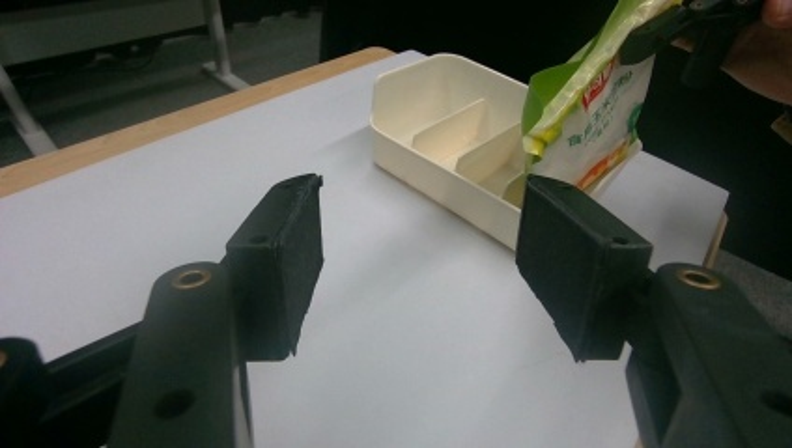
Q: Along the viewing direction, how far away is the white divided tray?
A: about 42.8 cm
